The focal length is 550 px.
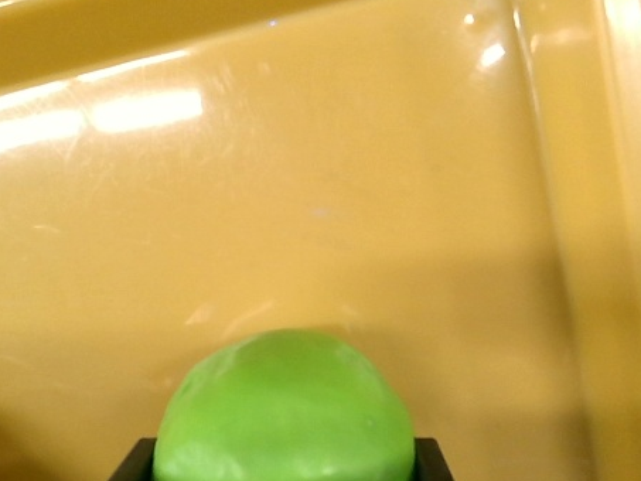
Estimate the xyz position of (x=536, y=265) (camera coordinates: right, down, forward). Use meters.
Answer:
(0.072, 0.008, 0.183)

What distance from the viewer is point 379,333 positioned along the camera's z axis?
0.607ft

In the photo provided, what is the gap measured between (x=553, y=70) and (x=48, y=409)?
0.201 meters

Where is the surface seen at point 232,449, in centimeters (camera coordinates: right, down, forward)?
(-2.1, 4.9, 12.6)

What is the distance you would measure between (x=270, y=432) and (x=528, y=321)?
0.101m

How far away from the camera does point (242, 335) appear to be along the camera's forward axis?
0.606 ft

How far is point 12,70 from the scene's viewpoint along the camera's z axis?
0.560 ft

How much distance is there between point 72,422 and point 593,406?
7.11 inches

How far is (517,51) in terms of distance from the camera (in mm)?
179

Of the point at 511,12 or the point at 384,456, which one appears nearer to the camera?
the point at 384,456

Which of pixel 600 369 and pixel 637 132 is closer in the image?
pixel 637 132

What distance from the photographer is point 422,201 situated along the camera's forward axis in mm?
182

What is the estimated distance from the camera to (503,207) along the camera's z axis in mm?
181

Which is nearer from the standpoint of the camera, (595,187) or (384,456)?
(384,456)

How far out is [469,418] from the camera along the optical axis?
0.186 metres

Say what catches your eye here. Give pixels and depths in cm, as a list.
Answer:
- apple (282,474): 12.3 cm
- tray floor (280,217): 18.2 cm

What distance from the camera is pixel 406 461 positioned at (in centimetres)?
13.4

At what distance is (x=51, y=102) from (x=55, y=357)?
0.281 ft
